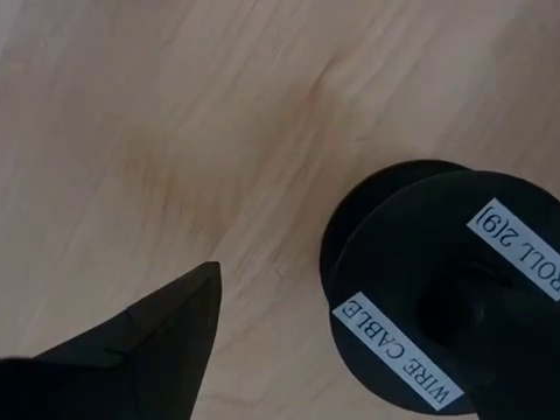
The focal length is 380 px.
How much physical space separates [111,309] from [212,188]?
5.7cm

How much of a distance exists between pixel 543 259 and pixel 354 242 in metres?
0.047

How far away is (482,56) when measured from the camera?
0.110 metres

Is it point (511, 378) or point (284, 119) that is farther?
point (284, 119)

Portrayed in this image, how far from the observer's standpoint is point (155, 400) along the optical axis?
67 millimetres

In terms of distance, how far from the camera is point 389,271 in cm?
9.1

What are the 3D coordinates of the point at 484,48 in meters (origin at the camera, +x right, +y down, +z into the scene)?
(0.061, -0.048, 0.110)

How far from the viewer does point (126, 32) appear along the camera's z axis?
0.112 meters

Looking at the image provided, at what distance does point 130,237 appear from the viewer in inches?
4.96

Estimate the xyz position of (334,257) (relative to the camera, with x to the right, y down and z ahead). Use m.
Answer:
(0.016, 0.014, 0.108)

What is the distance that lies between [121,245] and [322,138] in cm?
7.5

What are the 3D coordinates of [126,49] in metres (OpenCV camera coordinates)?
(-0.045, -0.048, 0.113)

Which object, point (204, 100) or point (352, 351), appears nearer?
point (352, 351)

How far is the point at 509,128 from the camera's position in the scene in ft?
0.375

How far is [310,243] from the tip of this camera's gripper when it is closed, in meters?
0.018

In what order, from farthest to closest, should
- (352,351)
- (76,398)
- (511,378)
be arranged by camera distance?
(352,351)
(511,378)
(76,398)

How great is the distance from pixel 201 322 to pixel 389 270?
0.153ft

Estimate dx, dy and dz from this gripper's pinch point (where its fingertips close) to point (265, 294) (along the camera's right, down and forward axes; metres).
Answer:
(-0.019, 0.009, 0.020)

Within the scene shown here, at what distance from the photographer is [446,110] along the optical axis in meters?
0.114

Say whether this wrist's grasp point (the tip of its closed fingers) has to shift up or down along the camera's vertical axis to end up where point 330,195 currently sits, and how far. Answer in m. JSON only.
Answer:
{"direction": "up", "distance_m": 0.025}

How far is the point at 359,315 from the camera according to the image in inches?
3.67

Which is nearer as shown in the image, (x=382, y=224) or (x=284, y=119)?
(x=382, y=224)

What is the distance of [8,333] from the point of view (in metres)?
0.135

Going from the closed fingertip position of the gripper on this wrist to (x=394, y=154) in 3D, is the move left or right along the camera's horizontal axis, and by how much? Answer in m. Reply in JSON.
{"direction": "right", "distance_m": 0.022}

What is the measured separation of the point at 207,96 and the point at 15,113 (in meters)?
0.060

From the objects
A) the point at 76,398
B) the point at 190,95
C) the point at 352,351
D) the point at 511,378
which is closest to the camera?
the point at 76,398
